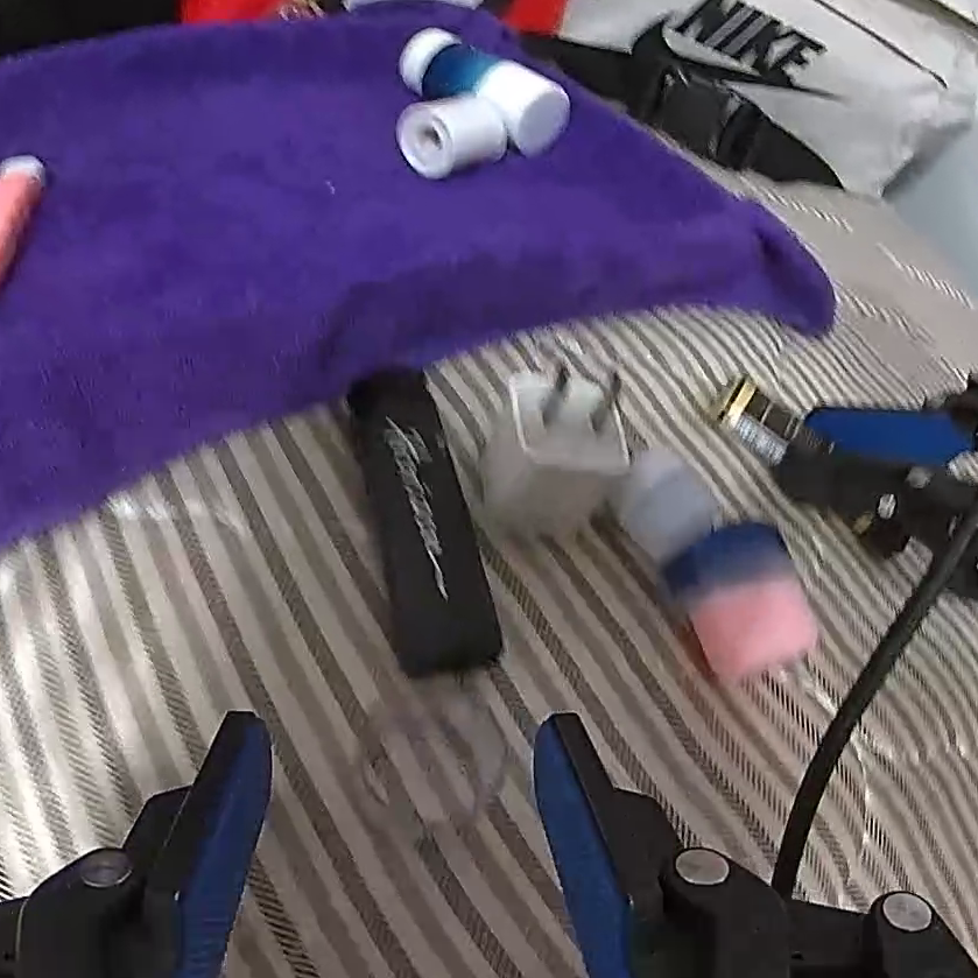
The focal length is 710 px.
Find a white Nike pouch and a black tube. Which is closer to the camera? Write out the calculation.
White Nike pouch: at (776, 43), depth ≈ 31.4 cm
Black tube: at (427, 521), depth ≈ 16.9 cm
Compare the depths: 16.9 < 31.4
Closer: black tube
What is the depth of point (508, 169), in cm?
27.5
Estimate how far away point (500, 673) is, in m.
0.165
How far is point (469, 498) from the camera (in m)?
0.189
